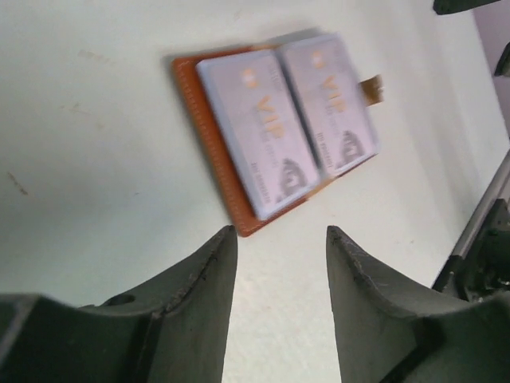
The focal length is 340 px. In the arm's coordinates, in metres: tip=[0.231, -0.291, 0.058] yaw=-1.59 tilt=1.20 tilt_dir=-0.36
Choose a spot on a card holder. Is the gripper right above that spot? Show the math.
Card holder: pixel (237, 203)
Where the gripper would land: (217, 239)
Gap right in the picture ≈ 0.009 m
Gap up in the picture ≈ 0.021 m
Picture right, in the arm's axes = (cos(yaw), sin(yaw)) = (cos(-1.59), sin(-1.59)) = (-0.019, -1.000)
Picture up, in the arm's axes = (-sin(yaw), cos(yaw)) = (1.000, -0.019)
Move = gap right * picture right + gap up * picture up = 0.009 * (-0.019, -1.000) + 0.021 * (1.000, -0.019) = (0.021, -0.009) m
New position = tip + move = (0.231, -0.291) + (0.021, -0.009) = (0.252, -0.300) m
Distance to move = sqrt(0.021^2 + (-0.009)^2) = 0.023 m
Lined up (within 0.02 m)? 0.023 >= 0.02, so no
